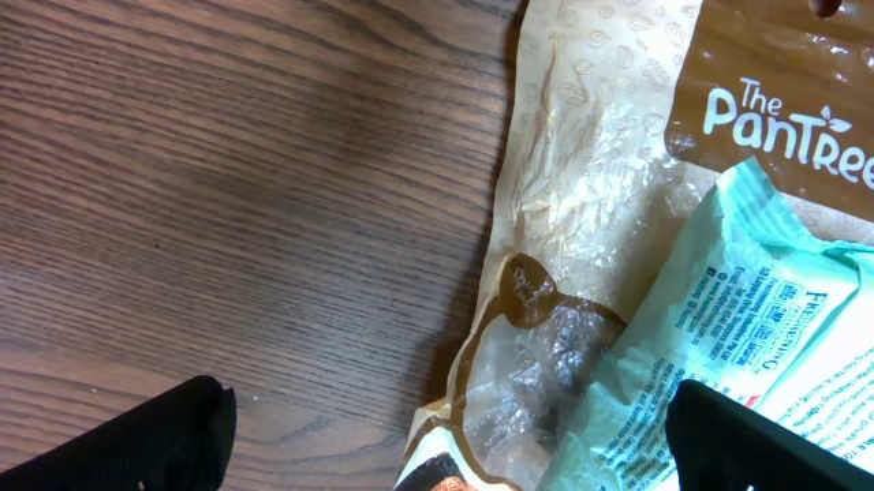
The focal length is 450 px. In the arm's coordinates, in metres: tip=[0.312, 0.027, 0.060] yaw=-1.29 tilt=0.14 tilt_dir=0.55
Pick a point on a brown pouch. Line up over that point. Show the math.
Brown pouch: at (587, 205)
Going straight down, the gripper lands at: (443, 278)
Offset right in the picture ≈ 0.040 m
Offset up in the picture ≈ 0.034 m
Picture right, in the arm's axes = (cos(yaw), sin(yaw)) = (cos(-1.29), sin(-1.29)) = (0.277, -0.961)
Picture up, in the arm's axes = (-sin(yaw), cos(yaw)) = (0.961, 0.277)
Move = offset right × picture right + offset up × picture up = 0.040 × (0.277, -0.961) + 0.034 × (0.961, 0.277) = (0.044, -0.029) m
Target = tip + move = (0.312, 0.027) + (0.044, -0.029) = (0.356, -0.002) m
Length of the move = √(0.044² + (-0.029)²) = 0.053 m
Lined up already (within 0.02 m)? 0.053 ≥ 0.02, so no
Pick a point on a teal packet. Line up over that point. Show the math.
Teal packet: at (765, 328)
Going straight down, the gripper lands at: (443, 278)
Offset right in the picture ≈ 0.071 m
Offset up in the picture ≈ 0.017 m, after correcting for the viewing angle (in raw pixels, the point is below the landing spot)
Picture right, in the arm's axes = (cos(yaw), sin(yaw)) = (cos(-1.29), sin(-1.29)) = (0.277, -0.961)
Picture up, in the arm's axes = (-sin(yaw), cos(yaw)) = (0.961, 0.277)
Move = offset right × picture right + offset up × picture up = 0.071 × (0.277, -0.961) + 0.017 × (0.961, 0.277) = (0.036, -0.064) m
Target = tip + move = (0.312, 0.027) + (0.036, -0.064) = (0.348, -0.037) m
Length of the move = √(0.036² + (-0.064)²) = 0.073 m
Lined up already (within 0.02 m)? 0.073 ≥ 0.02, so no
